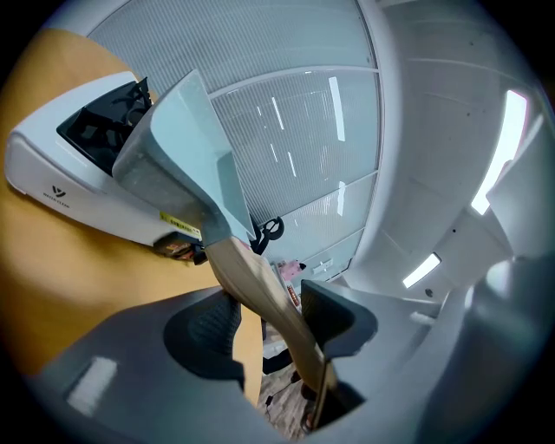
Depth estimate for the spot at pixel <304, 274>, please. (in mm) 2385 mm
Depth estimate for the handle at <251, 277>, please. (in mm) 82 mm
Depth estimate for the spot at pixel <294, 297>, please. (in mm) 1443 mm
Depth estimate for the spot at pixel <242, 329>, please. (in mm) 295 mm
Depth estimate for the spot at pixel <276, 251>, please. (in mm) 1610 mm
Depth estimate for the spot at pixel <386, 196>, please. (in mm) 1757 mm
